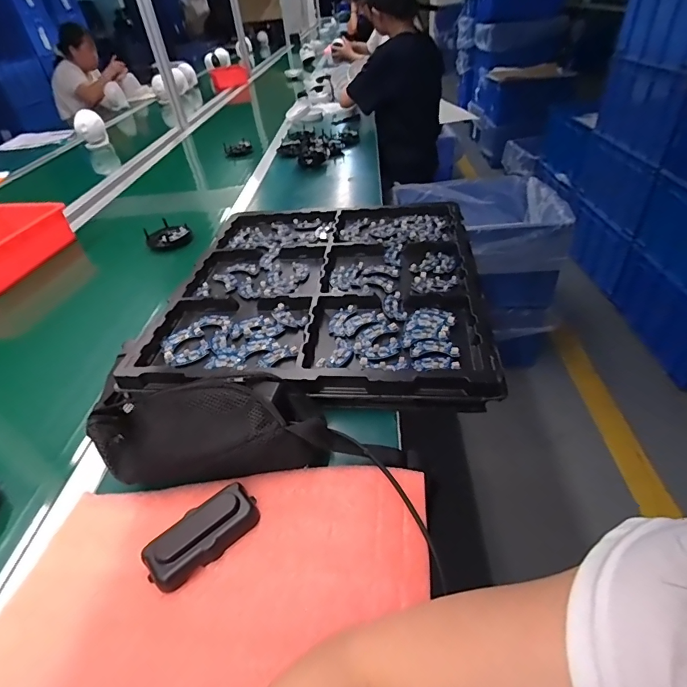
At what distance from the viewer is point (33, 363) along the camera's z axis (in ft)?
3.163

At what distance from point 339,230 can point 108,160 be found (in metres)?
1.596

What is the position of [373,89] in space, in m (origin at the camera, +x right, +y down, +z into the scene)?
(0.121, -1.030, 1.695)

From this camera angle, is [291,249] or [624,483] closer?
[291,249]

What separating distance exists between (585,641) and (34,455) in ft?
3.908

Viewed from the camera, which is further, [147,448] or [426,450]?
[426,450]

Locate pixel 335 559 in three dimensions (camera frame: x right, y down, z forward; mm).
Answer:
(-8, 201, 390)

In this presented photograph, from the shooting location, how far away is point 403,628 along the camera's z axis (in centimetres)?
25.3

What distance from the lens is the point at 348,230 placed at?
87.4 cm

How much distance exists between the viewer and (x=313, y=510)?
0.427m

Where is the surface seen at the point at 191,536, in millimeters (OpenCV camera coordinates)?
(-142, 181, 393)

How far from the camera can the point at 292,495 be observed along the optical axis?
0.441 m

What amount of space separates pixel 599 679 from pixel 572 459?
4.328ft

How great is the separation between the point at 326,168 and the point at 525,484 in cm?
120.7

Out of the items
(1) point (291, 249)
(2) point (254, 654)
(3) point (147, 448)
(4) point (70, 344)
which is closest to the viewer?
(2) point (254, 654)

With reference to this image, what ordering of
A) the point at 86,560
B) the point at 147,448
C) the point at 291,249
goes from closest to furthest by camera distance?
the point at 86,560, the point at 147,448, the point at 291,249

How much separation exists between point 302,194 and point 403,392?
2.960 ft

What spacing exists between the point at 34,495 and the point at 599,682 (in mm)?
1201

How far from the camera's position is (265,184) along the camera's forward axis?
4.110ft

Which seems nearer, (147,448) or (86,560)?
(86,560)

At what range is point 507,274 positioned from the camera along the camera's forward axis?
1399 mm

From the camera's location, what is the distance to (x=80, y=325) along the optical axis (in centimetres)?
100.4

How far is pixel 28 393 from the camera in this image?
3.211 feet
